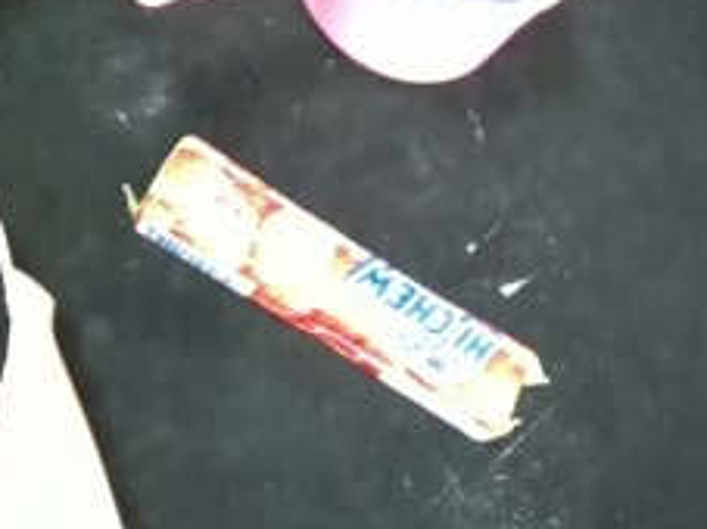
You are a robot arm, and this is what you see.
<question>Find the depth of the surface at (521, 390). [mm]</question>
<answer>324 mm</answer>
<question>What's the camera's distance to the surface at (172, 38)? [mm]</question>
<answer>319 mm</answer>
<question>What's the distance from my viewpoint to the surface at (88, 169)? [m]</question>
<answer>0.29 m</answer>
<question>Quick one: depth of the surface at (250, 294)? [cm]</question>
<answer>29 cm</answer>
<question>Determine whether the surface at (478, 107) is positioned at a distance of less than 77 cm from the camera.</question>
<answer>yes</answer>
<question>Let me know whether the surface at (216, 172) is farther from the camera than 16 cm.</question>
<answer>yes</answer>
